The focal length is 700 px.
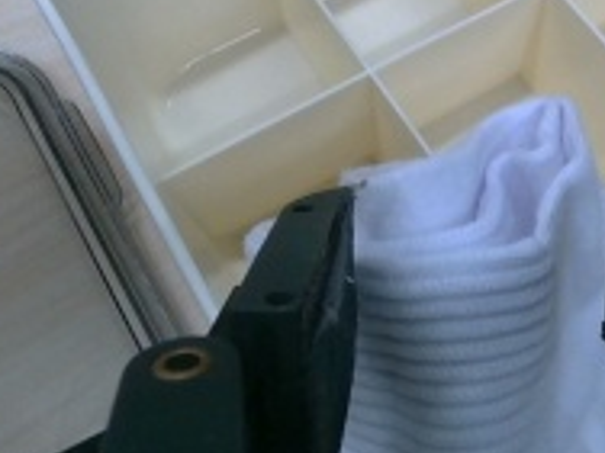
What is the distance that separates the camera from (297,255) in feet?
0.287

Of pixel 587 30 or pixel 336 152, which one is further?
pixel 336 152

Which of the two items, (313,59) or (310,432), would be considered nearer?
(310,432)

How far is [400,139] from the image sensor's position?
0.582ft

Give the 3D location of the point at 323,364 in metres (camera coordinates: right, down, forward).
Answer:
(0.003, 0.016, 0.081)

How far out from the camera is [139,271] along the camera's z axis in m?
0.215

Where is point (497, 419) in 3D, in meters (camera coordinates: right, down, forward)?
(0.031, 0.031, 0.110)

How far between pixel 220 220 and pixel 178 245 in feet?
0.206

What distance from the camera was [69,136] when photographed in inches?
9.12

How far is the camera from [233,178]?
0.180m

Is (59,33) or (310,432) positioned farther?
(59,33)

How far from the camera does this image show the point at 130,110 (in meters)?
0.206

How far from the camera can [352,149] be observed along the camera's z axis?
19.7cm

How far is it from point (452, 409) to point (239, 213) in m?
0.101

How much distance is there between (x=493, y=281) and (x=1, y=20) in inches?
8.31

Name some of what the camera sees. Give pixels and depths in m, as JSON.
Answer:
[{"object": "sock", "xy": [471, 338], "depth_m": 0.107}]

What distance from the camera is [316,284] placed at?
8.3cm

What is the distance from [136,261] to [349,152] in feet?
0.231
